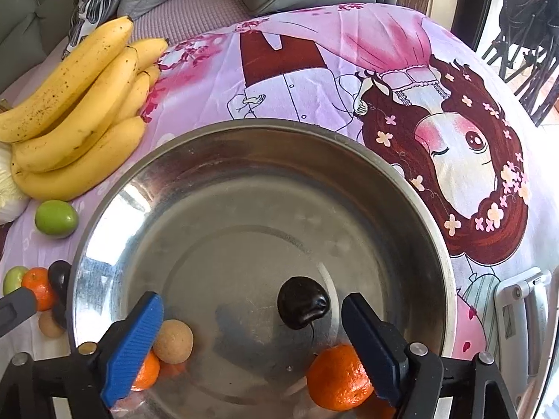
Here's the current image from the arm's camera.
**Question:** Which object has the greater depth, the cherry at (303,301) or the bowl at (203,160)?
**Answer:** the bowl

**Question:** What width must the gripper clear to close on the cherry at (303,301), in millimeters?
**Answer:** roughly 29 millimeters

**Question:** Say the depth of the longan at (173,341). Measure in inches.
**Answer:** roughly 5.4 inches

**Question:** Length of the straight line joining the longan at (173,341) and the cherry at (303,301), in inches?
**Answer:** roughly 3.1 inches

